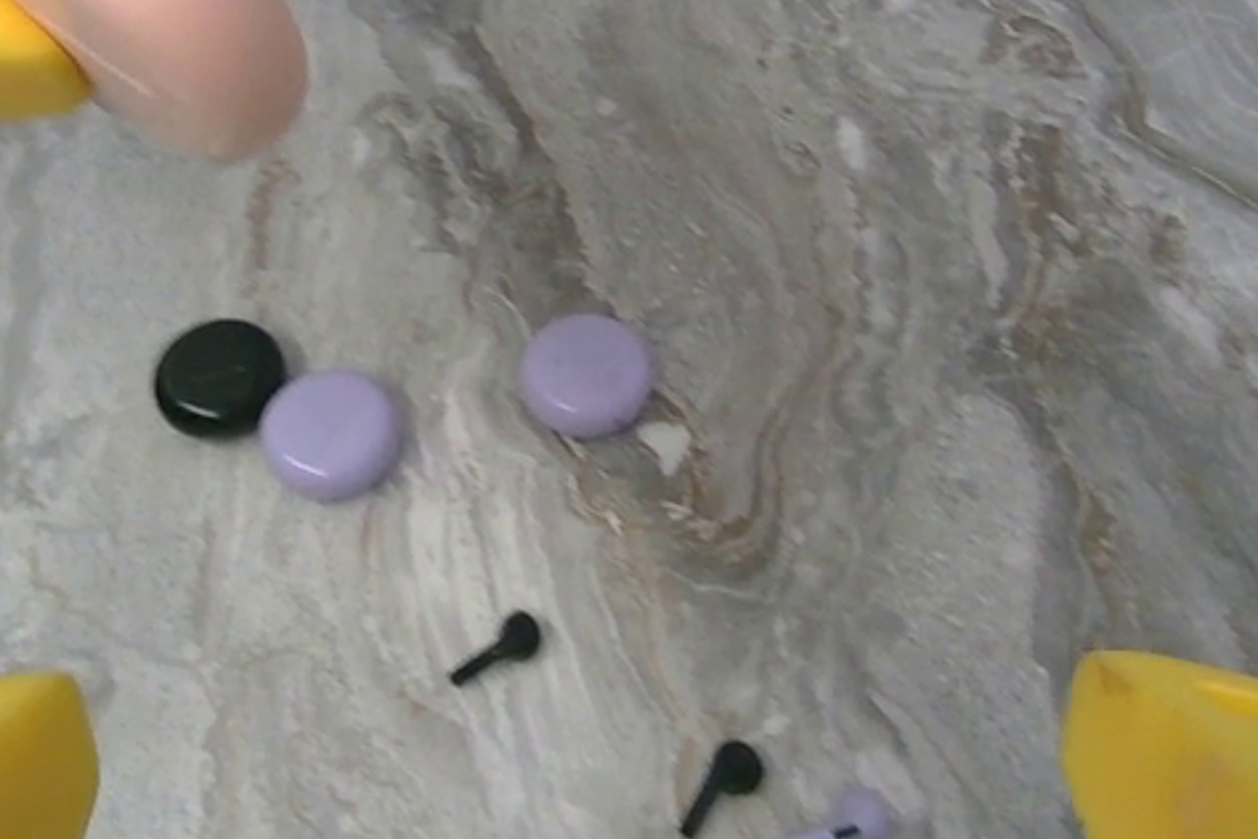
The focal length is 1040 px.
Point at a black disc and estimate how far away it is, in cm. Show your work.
Position in the image: (221, 378)
Edge pixels: (181, 431), (251, 325)
Apparent size = sqrt((251 - 181)**2 + (431 - 325)**2) = 127 px
Actual size ~ 4.7 cm
Distance = focal length * actual size / apparent size = 1040 * 4.7 / 127 = 38.5 cm
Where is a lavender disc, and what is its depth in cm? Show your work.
Position in the image: (330, 434)
Edge pixels: (285, 385), (381, 481)
Apparent size = sqrt((381 - 285)**2 + (481 - 385)**2) = 136 px
Actual size ~ 5.0 cm
Distance = focal length * actual size / apparent size = 1040 * 5.0 / 136 = 38.2 cm
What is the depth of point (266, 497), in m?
0.374
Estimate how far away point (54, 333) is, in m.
0.417
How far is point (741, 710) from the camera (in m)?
0.329
